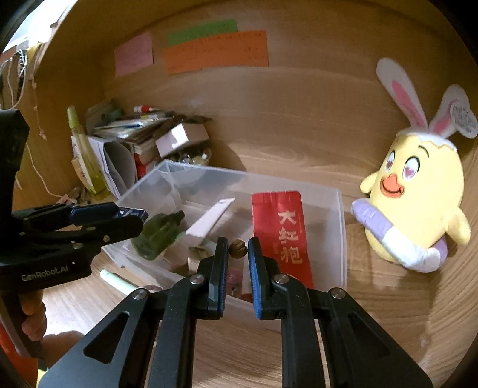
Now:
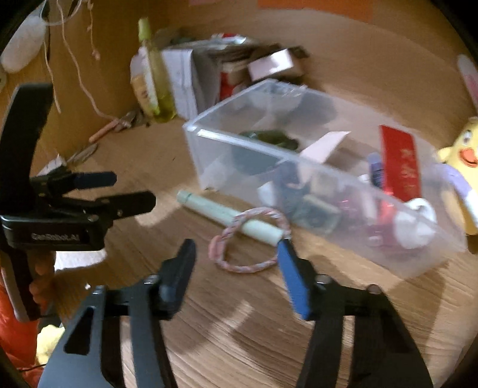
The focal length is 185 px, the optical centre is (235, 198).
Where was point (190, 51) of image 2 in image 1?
[102, 141]
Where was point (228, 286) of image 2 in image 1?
hidden
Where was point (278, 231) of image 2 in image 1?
hidden
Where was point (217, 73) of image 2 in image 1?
[131, 154]
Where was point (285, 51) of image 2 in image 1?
[181, 125]
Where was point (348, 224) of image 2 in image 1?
hidden
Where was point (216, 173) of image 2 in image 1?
[120, 258]
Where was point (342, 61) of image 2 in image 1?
[242, 116]
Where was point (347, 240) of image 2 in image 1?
hidden
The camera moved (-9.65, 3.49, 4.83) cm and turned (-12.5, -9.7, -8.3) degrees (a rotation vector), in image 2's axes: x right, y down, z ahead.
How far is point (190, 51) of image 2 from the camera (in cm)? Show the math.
Same point in image 1: (102, 141)
Lens distortion: too large to triangulate
Depth ≈ 19.4 cm
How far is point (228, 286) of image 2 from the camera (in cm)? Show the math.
Same point in image 1: hidden, so can't triangulate
Depth ≈ 13.1 cm
